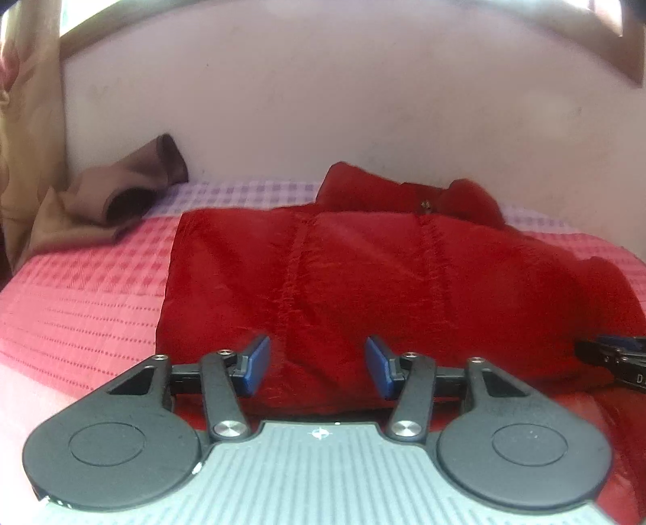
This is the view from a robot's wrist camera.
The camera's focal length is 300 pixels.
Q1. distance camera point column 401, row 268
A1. 18.3 centimeters.

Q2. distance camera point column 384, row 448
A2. 5.6 centimeters.

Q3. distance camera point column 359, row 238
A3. 20.0 centimeters.

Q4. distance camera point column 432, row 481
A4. 4.6 centimeters.

